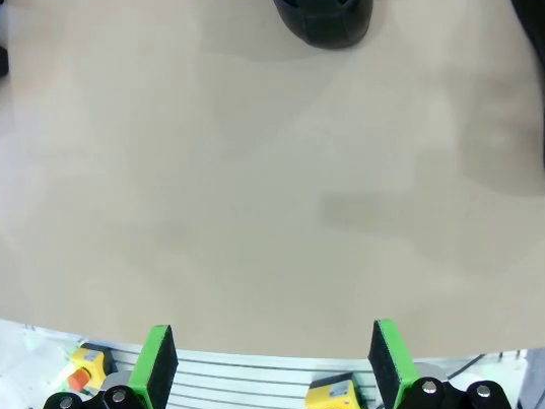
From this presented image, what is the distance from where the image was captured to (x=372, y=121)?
29.8cm

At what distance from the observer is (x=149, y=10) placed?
0.32 metres

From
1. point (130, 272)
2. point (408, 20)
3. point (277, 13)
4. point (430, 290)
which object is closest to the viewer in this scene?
point (408, 20)

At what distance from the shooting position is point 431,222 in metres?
0.30

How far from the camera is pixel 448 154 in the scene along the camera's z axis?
28.7 cm

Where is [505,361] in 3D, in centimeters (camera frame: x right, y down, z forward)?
(34.8, 22.8, 43.4)

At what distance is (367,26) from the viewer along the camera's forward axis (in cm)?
25.8

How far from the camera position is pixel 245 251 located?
1.179 ft

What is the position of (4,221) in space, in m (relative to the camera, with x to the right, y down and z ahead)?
(-0.412, 0.021, 0.462)

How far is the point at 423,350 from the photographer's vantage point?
1.096 feet

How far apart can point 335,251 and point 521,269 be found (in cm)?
18.3

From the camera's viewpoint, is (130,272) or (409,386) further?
(130,272)

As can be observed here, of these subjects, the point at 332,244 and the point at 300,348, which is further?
the point at 300,348

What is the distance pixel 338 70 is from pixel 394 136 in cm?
7.3

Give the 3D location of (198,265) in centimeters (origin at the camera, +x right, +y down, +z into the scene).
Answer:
(-7.8, 6.4, 37.9)

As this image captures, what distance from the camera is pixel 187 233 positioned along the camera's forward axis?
0.37 meters

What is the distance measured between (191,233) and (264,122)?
0.448 feet

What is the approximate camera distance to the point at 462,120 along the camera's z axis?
277 millimetres

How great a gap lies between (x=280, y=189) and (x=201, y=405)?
20.02 inches

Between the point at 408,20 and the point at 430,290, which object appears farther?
the point at 430,290

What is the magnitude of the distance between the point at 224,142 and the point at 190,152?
3.8 centimetres

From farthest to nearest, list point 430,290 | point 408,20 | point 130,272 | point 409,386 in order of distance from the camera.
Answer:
point 130,272, point 430,290, point 408,20, point 409,386

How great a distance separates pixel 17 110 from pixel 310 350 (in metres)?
0.48
